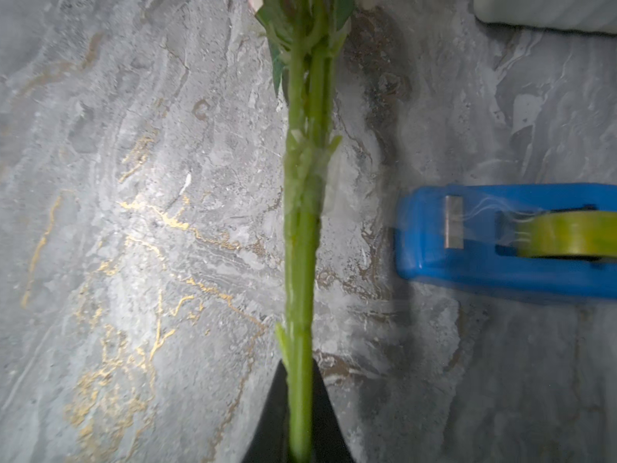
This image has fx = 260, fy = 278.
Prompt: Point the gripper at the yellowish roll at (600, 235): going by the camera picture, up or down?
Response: That's a move up.

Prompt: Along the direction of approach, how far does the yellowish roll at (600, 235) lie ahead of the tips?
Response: Around 3.9 centimetres forward.

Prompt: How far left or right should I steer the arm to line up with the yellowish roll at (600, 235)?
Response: Maybe 13.3 centimetres right.

